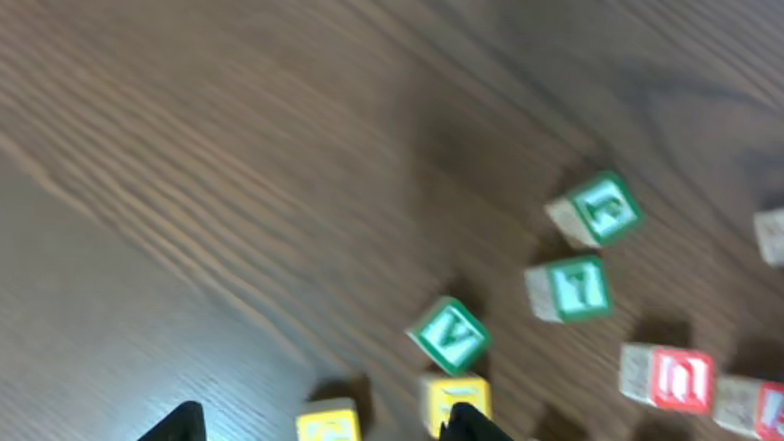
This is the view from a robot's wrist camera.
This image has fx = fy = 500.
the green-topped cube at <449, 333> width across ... 35mm
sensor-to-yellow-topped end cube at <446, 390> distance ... 262mm
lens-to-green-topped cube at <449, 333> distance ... 265mm
